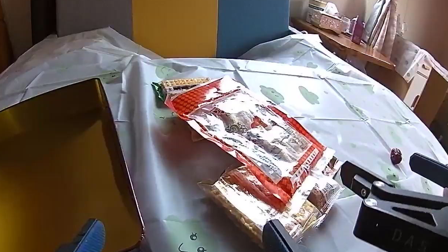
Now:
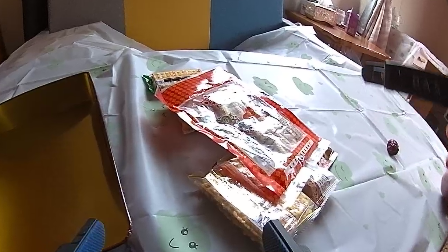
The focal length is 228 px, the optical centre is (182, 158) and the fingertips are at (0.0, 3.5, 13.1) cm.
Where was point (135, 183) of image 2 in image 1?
[145, 189]
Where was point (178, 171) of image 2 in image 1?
[188, 178]
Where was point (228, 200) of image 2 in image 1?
[236, 207]
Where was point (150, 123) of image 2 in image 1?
[160, 131]
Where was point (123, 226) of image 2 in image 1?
[134, 230]
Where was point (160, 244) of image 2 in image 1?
[169, 248]
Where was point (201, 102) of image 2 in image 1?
[210, 111]
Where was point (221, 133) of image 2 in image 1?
[230, 142]
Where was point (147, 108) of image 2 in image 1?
[157, 115]
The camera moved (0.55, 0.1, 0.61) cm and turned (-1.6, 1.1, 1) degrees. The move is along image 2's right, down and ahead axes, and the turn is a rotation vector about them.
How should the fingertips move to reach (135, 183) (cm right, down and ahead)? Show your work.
Match in image 1: (145, 189)
Lens distortion: small
With the camera's turn undone = (145, 189) rotated by (1.6, -1.1, -1) degrees = (141, 183)
Parallax in x = 141 − 135 = 6 px, too small to triangulate
Depth ≈ 22.6 cm
Right of the camera = (x − centre x) × depth / focal length = (135 − 182) × 22.6 / 228 = -4.7 cm
Down from the camera = (y − centre y) × depth / focal length = (183 − 158) × 22.6 / 228 = 2.5 cm
From the fingertips = (right, down, depth) − fingertips = (-4.7, 2.5, 22.6) − (0.0, 3.5, 13.1) = (-4.7, -1.0, 9.5) cm
Between the fingers? no
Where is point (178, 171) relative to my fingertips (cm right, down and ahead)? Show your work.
Match in image 1: (188, 178)
Lens distortion: small
With the camera's turn undone = (188, 178) rotated by (1.6, -1.1, -1) degrees = (184, 172)
Parallax in x = 184 − 178 = 6 px, too small to triangulate
Depth ≈ 24.4 cm
Right of the camera = (x − centre x) × depth / focal length = (178 − 182) × 24.4 / 228 = -0.4 cm
Down from the camera = (y − centre y) × depth / focal length = (171 − 158) × 24.4 / 228 = 1.4 cm
From the fingertips = (right, down, depth) − fingertips = (-0.4, 1.4, 24.4) − (0.0, 3.5, 13.1) = (-0.4, -2.1, 11.3) cm
Between the fingers? no
